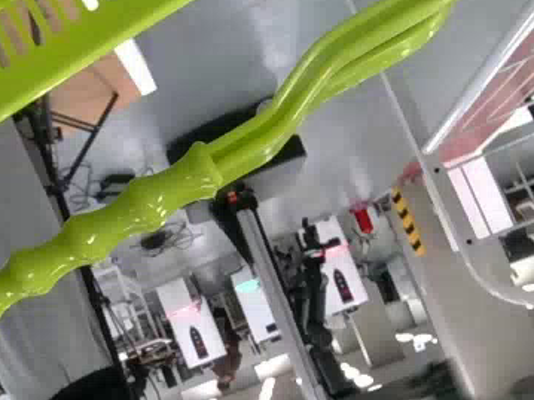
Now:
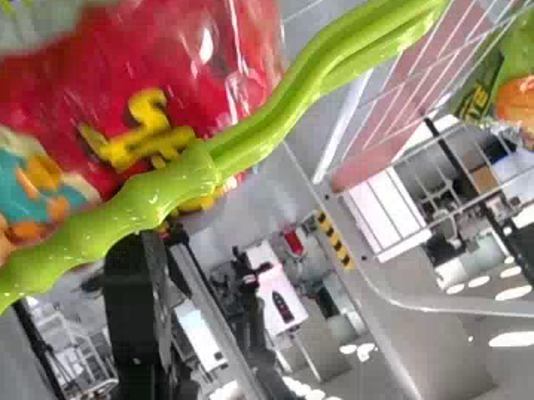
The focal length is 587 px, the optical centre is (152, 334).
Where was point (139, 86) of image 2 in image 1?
moved
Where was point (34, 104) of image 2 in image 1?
moved
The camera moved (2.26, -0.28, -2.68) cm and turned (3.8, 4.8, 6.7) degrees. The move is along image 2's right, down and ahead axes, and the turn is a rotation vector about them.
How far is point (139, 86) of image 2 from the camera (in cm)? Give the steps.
Same point in image 1: it moved, so can't triangulate
Estimated depth ≈ 21.8 cm
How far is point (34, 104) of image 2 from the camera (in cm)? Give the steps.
Same point in image 1: it moved, so can't triangulate
Estimated depth ≈ 22.8 cm
